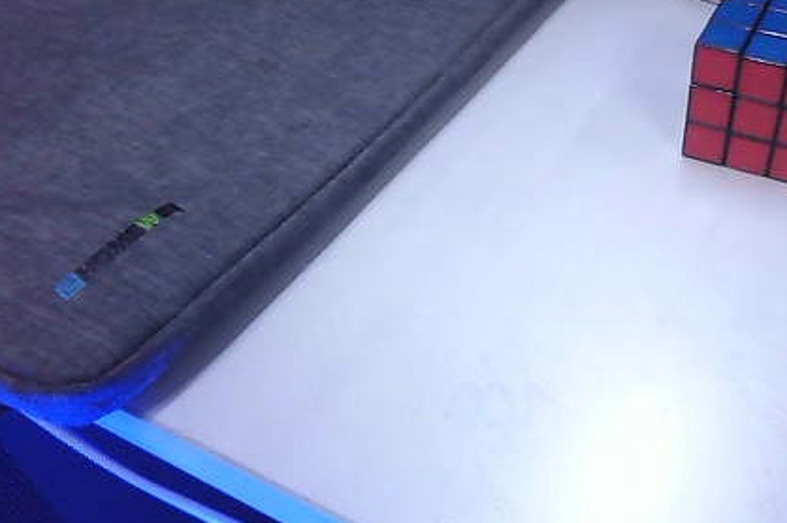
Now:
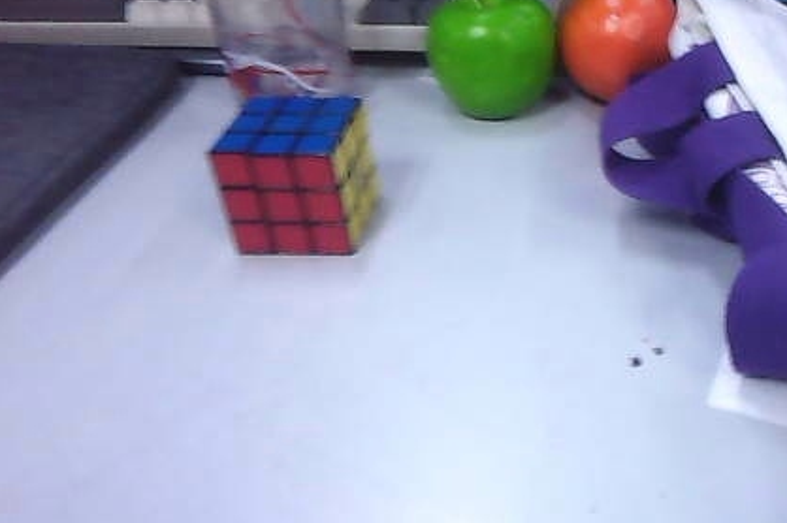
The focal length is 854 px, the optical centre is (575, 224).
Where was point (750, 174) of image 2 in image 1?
out of view
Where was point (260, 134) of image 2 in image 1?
[753, 33]
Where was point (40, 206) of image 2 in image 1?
[487, 53]
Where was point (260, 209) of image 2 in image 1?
[729, 117]
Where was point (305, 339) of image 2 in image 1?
[766, 284]
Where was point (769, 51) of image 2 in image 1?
out of view
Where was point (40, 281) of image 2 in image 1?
[486, 138]
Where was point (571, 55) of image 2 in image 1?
out of view
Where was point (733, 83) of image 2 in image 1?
out of view
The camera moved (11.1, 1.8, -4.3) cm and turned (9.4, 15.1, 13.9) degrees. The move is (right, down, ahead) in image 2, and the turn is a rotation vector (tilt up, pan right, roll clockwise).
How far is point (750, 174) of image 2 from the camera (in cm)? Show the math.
In image 1: out of view, so can't triangulate
Depth by eye: about 36.3 cm
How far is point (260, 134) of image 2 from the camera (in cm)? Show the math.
In image 1: (753, 33)
Lens distortion: small
Without the rotation = (753, 33) rotated by (-9.4, -15.1, -13.9) degrees = (493, 168)
Shift in x = 493 - 260 = 233 px
Pixels from centre = 493 - 575 = -82 px
Depth = (focal length * move right - pixels from centre * move ahead) / shift = (854 * 11.1 - (-82) * (-4.3)) / 233 = (9479.4 - 352.6) / 233 = 9126.8 / 233 = 39.2 cm
